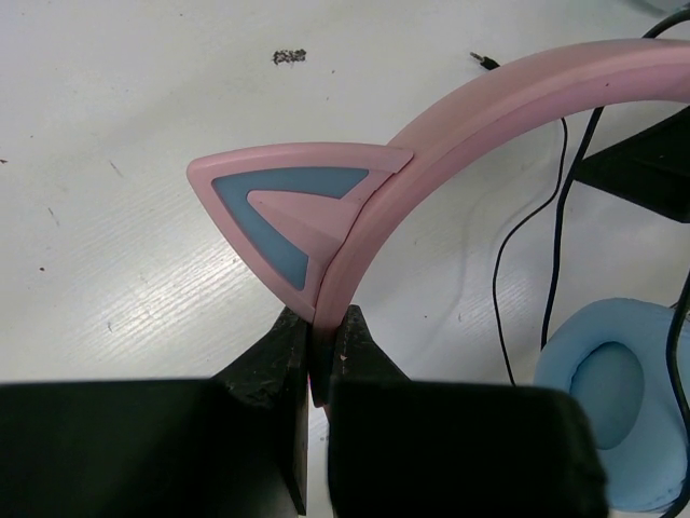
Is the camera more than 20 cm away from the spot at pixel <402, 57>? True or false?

True.

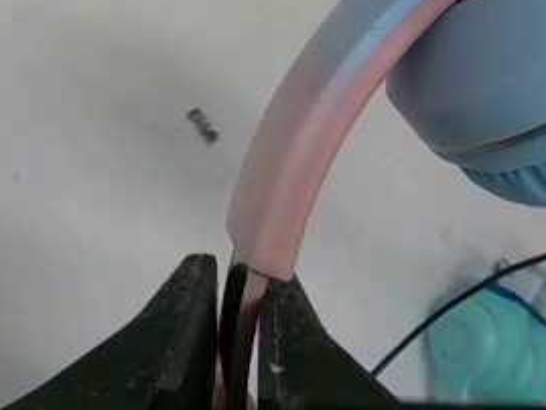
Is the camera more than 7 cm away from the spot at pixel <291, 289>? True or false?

True.

